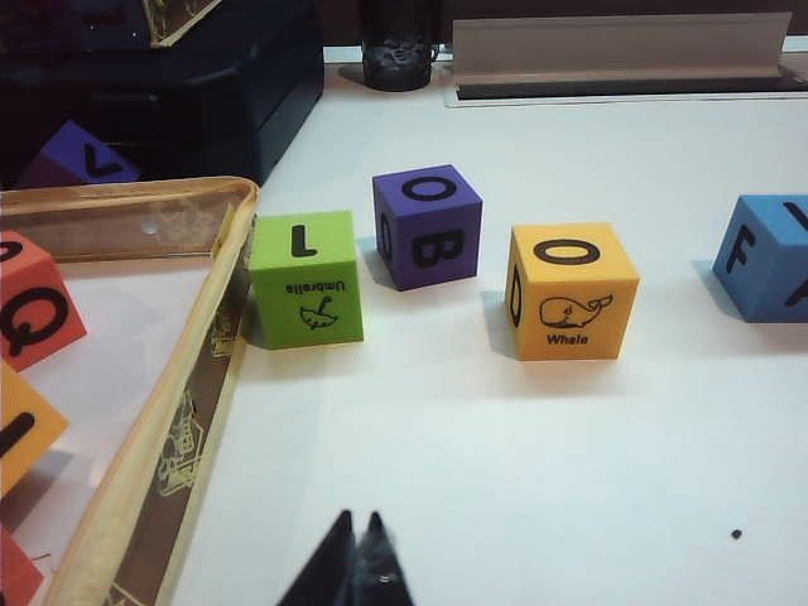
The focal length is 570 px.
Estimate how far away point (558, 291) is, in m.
0.261
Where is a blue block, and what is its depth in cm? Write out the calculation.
Pixel: (761, 264)
Edges: (760, 196), (760, 321)
Size in the image = 321 - 196 = 125 px
Actual size ≈ 6.7 cm
Distance from the camera = focal length · actual size / size in the image = 570 · 6.7 / 125 = 30.6 cm
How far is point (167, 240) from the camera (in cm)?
35.8
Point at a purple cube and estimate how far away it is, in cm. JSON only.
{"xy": [427, 208], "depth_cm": 31.1}
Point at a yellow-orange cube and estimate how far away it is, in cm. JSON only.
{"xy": [573, 278], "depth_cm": 25.9}
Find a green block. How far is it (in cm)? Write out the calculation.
Pixel: (304, 278)
Edges: (297, 215), (311, 345)
Size in the image = √((311 - 297)² + (345 - 215)²) = 131 px
Actual size ≈ 6.9 cm
Distance from the camera = focal length · actual size / size in the image = 570 · 6.9 / 131 = 30.0 cm
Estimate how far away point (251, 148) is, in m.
0.418
